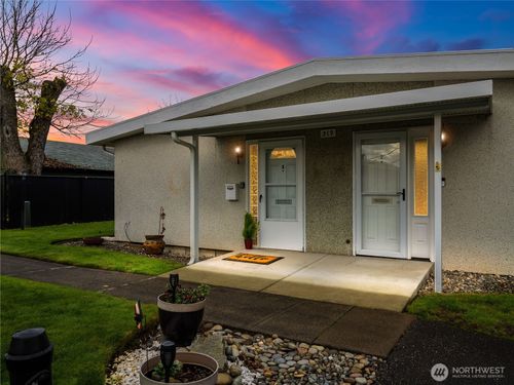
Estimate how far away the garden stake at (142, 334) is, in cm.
194.0
